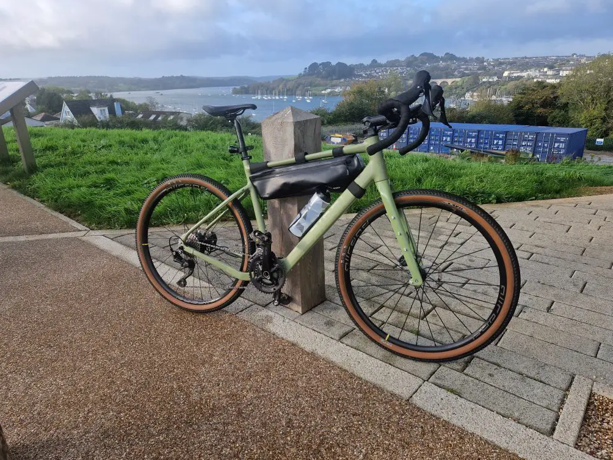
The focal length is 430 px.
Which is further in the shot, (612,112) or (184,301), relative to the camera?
(612,112)

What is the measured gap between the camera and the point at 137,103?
950 inches

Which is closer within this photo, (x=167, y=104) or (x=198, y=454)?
(x=198, y=454)

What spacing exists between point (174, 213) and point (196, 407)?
10.5 feet

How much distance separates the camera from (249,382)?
2.25m

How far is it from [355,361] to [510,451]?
0.85 metres

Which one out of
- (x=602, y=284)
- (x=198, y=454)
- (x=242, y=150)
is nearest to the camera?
(x=198, y=454)

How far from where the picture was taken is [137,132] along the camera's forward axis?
11293 mm

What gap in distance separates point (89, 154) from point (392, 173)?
6.20 m

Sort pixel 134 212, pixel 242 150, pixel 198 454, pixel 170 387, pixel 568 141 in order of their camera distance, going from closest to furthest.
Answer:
pixel 198 454, pixel 170 387, pixel 242 150, pixel 134 212, pixel 568 141

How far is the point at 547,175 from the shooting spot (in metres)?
6.60

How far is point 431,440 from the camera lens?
1.84m

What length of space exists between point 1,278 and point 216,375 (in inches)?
98.9

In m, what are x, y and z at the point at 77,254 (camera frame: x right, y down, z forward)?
(-2.22, 0.24, 4.12)

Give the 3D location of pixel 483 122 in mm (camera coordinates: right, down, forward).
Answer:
(19915, -12075, 47876)

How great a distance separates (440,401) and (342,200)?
44.4 inches

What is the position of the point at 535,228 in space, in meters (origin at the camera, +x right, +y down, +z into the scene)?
(2.41, -0.02, 4.49)

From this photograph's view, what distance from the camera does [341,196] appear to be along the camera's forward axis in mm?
2360

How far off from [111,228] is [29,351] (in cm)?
251

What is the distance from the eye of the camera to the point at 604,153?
137 feet

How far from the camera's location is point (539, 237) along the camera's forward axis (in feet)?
13.9

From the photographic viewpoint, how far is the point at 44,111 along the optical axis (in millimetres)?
18532

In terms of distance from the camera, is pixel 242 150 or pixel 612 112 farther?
pixel 612 112
